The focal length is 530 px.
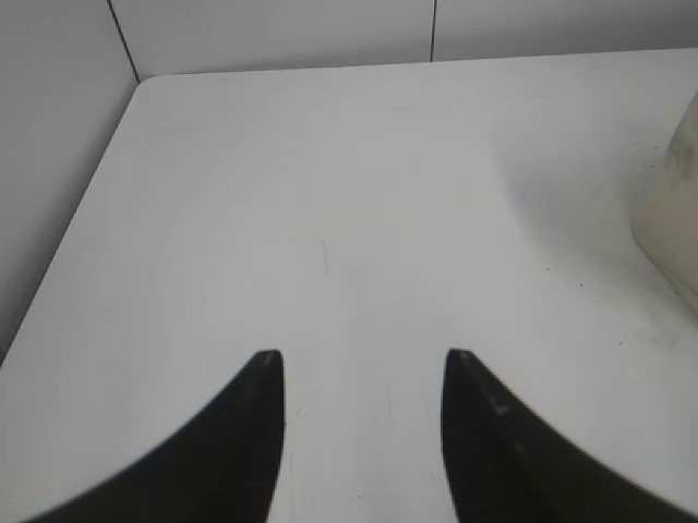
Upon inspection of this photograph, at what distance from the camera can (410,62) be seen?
28.46 inches

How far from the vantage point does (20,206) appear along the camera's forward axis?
1.619 ft

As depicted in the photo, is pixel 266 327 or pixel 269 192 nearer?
pixel 266 327

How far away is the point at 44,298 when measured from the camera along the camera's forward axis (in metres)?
0.46

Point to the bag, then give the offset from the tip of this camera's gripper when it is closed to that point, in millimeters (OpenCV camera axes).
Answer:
(671,206), offset (228, -62, 268)

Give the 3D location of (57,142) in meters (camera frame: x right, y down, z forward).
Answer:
(-0.297, -0.103, 0.552)

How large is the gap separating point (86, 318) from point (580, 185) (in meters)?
0.46

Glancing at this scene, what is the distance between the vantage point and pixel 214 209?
1.724 ft

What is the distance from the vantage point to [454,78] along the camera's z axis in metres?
0.67

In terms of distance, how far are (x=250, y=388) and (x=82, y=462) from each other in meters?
0.33

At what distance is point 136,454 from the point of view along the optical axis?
0.36 m

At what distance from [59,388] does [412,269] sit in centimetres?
28.7

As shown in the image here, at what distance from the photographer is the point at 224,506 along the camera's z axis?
0.07 metres

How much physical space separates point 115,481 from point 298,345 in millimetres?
345

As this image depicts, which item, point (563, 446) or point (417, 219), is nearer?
point (563, 446)

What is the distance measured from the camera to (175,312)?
442mm

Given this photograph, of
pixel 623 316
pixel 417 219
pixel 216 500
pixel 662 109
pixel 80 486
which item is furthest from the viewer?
pixel 662 109

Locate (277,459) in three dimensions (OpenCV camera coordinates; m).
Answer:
(-0.015, 0.045, 0.113)
